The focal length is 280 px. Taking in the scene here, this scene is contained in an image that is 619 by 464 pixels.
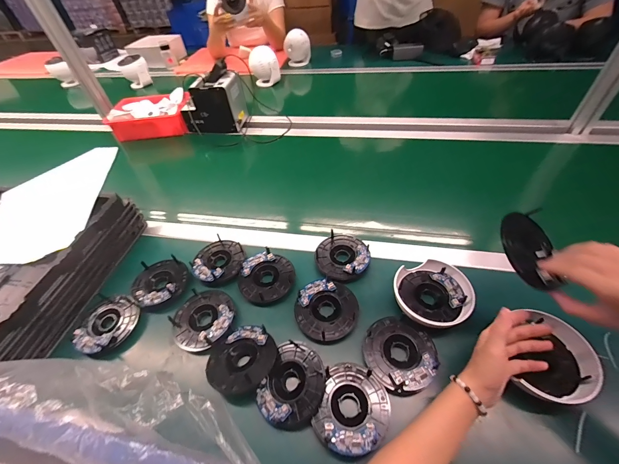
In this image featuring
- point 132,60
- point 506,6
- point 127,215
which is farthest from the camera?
point 506,6

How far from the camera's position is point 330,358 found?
1.382 feet

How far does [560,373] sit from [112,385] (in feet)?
1.94

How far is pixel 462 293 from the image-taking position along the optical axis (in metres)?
0.45

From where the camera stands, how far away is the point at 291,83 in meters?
1.42

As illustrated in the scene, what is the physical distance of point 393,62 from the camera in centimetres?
121.6

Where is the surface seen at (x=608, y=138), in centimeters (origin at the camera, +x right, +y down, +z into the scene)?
(84.8, -26.5, 79.7)

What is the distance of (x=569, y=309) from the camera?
0.33 metres

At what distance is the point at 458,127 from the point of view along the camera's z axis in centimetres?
89.2

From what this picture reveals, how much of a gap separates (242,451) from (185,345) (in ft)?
0.56

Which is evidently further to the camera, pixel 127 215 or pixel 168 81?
pixel 168 81

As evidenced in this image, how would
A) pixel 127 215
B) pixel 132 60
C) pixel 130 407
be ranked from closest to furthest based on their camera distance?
pixel 130 407
pixel 127 215
pixel 132 60

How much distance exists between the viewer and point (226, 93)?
2.703 feet

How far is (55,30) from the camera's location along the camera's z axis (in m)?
0.83

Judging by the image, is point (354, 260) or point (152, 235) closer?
point (354, 260)

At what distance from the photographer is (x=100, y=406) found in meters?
0.33

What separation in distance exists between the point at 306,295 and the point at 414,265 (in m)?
0.21

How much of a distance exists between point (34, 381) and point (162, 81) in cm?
145.1

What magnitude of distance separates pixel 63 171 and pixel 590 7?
2.09 m

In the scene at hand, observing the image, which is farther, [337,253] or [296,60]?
[296,60]

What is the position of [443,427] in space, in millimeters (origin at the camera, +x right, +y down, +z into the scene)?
(156, 227, 325)

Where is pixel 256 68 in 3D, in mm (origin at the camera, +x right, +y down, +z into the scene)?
(-213, -654, 1123)

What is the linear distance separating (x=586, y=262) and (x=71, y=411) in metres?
0.58
